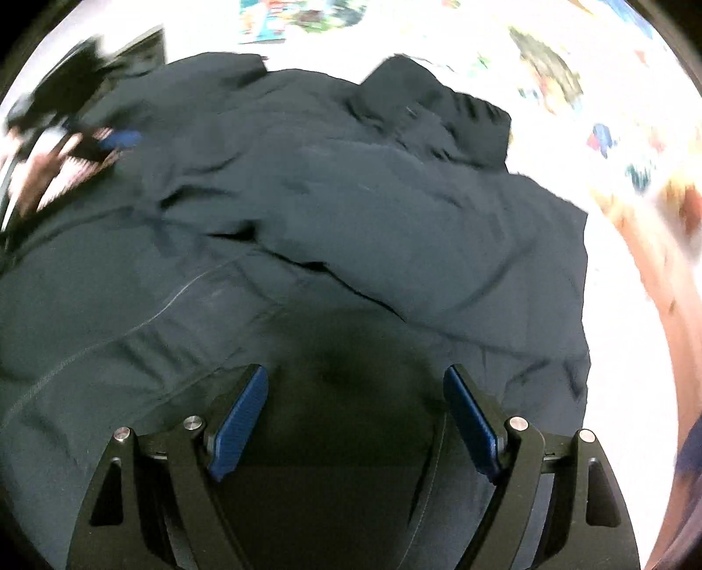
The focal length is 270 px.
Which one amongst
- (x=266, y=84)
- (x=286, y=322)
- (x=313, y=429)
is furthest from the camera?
(x=266, y=84)

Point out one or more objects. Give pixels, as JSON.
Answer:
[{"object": "jacket", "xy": [351, 197]}]

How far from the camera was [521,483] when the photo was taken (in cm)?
4.5

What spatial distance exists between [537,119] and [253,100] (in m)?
0.64

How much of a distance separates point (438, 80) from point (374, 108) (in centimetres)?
12.4

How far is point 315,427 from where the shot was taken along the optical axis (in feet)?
0.35

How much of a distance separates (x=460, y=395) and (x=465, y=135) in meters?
0.34

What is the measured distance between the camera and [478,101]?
0.26 metres

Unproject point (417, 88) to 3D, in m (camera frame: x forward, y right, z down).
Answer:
(0.297, 0.092, -0.297)

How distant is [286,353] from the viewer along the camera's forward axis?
0.419 feet

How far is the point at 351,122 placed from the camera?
0.919ft

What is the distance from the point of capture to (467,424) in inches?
3.26

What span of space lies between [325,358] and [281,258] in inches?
2.58

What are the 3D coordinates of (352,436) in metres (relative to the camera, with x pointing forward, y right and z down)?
(0.103, 0.000, 0.059)

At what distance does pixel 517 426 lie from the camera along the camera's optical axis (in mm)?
67

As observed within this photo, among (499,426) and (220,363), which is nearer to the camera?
(499,426)

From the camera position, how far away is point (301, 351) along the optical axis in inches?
5.08

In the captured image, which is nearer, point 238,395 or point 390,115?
point 238,395
